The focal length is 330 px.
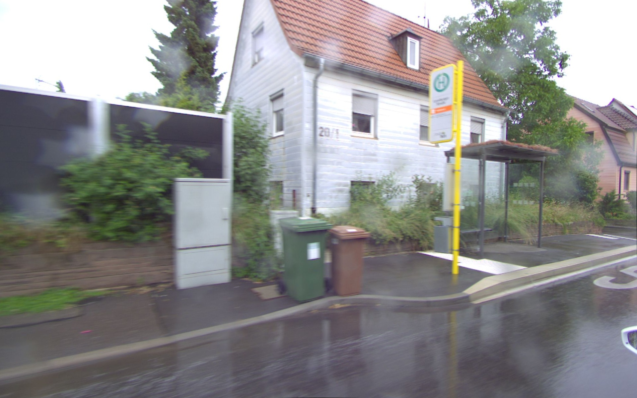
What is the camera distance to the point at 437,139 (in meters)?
6.13

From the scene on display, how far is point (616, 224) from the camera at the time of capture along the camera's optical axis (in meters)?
20.0

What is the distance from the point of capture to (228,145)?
5.66m

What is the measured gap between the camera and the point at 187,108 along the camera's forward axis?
526 cm

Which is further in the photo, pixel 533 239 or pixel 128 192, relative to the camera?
pixel 533 239

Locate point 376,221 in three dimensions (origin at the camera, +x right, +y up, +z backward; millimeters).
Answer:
(1267, -446, -7402)

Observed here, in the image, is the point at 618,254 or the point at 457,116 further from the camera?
the point at 618,254

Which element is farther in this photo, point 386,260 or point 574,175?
point 574,175

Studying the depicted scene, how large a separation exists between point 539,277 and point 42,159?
329 inches

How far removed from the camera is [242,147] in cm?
679

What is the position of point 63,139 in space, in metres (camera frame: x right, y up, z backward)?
(-3.46, 0.80, -4.38)

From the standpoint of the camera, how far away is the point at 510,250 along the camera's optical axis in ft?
26.9

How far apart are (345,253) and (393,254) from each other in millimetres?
3051

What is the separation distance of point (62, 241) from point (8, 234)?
530 mm

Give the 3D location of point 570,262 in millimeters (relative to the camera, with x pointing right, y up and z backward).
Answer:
(5529, -1308, -7243)

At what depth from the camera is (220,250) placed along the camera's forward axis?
5007 millimetres

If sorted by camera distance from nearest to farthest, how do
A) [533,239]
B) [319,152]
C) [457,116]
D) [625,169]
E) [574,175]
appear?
1. [457,116]
2. [319,152]
3. [533,239]
4. [574,175]
5. [625,169]

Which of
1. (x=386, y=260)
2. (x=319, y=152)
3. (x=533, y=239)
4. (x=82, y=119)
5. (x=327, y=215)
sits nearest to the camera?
(x=82, y=119)

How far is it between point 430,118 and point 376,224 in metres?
2.49

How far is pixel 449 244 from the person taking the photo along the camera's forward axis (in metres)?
5.96

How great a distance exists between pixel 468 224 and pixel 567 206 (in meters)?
8.98

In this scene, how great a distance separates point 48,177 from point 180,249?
191 cm

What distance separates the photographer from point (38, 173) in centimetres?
430
